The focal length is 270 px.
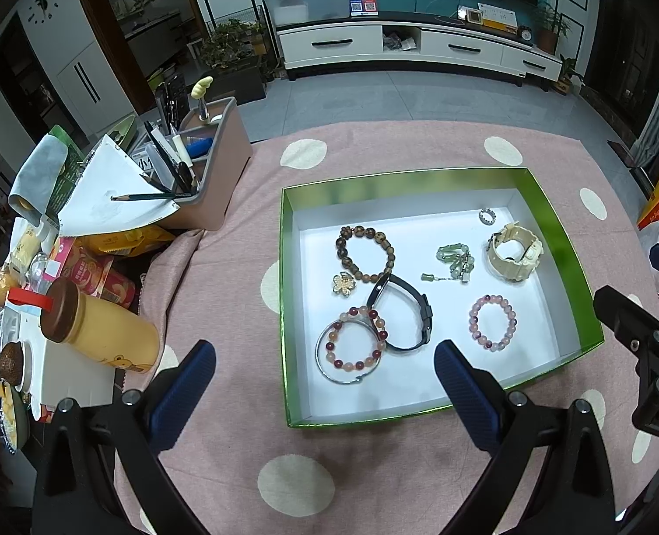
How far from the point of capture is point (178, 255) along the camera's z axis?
11.38 inches

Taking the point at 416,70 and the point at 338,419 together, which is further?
the point at 416,70

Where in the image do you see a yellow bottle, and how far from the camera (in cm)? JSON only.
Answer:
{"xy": [101, 327], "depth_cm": 18.3}

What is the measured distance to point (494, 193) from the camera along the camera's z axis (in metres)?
0.265

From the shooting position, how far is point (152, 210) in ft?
0.829

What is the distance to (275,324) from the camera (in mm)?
260

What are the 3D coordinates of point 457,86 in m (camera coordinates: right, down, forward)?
(0.791, -1.101, 1.226)

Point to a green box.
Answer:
(556, 233)

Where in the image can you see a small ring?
(488, 215)

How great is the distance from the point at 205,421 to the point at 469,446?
25.6 cm

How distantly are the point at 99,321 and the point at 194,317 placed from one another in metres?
0.112

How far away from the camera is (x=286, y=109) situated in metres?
1.220

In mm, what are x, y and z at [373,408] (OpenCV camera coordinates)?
(39, 124, 212)

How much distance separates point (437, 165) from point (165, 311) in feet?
1.306

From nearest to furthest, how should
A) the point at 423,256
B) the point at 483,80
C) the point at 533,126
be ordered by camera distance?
the point at 423,256
the point at 533,126
the point at 483,80

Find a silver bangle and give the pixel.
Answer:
[352,344]

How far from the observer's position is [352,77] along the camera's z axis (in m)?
1.335

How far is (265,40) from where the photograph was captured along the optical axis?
1.195m

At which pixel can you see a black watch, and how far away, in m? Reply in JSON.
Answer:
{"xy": [405, 314], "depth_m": 0.248}

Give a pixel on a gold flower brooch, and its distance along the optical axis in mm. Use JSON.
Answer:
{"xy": [344, 284], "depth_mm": 257}

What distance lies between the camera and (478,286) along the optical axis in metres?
0.250

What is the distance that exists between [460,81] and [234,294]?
183.0 cm

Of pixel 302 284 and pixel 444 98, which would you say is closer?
pixel 302 284
